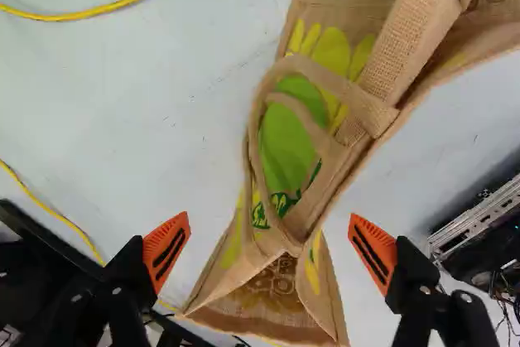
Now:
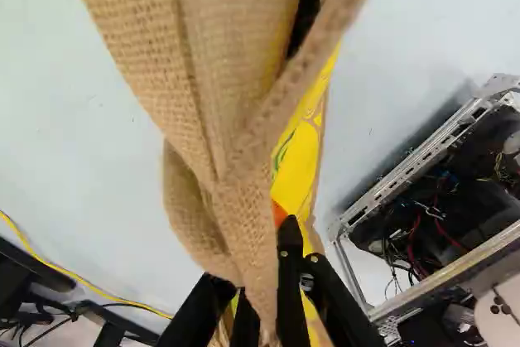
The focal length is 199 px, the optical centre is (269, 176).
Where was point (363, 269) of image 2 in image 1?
hidden
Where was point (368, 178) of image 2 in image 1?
[466, 194]
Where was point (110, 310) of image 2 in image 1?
[171, 319]
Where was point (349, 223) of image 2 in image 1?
[442, 249]
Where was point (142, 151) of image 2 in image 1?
[211, 169]
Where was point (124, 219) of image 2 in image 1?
hidden
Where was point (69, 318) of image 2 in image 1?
hidden
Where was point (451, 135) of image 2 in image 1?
out of view
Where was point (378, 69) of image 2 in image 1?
[495, 63]
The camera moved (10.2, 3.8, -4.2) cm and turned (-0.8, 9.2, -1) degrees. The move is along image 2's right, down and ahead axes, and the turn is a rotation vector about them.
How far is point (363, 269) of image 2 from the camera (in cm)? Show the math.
Same point in image 1: hidden, so can't triangulate
Depth ≈ 86.1 cm
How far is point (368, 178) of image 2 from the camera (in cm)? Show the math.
Same point in image 1: (466, 194)
Lens distortion: small
With the camera's turn undone = (466, 194) rotated by (0.8, -9.2, 1) degrees = (411, 192)
Shift in x = 411 - 368 = 43 px
Pixels from centre = 411 - 269 = 142 px
Depth = (focal length * move right - pixels from centre * move ahead) / shift = (199 * 10.2 - 142 * (-4.2)) / 43 = (2029.8 - (-596.4)) / 43 = 2626.2 / 43 = 61.1 cm
